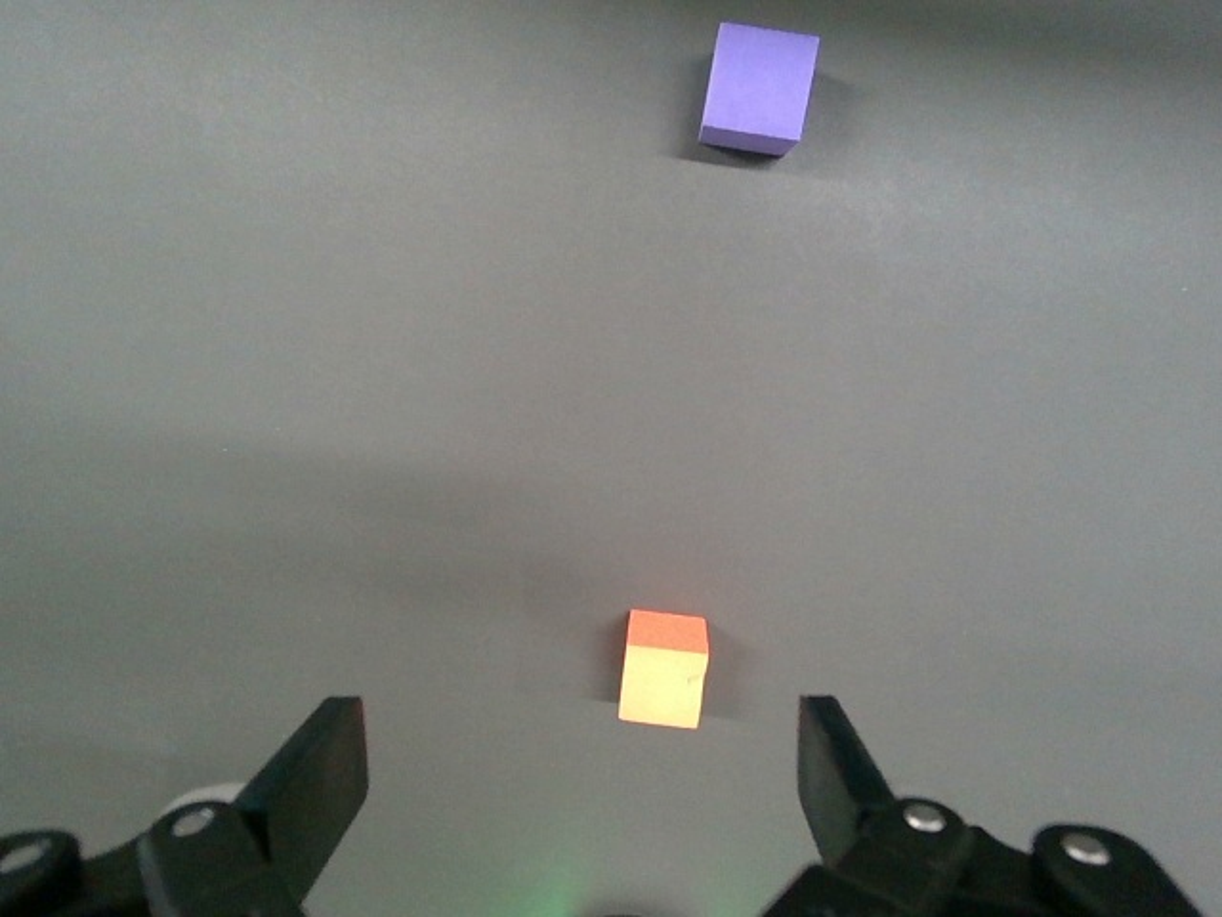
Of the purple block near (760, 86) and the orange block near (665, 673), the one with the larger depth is the orange block.
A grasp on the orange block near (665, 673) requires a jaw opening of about 6.0 centimeters.
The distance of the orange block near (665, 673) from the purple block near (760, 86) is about 39.7 centimeters.
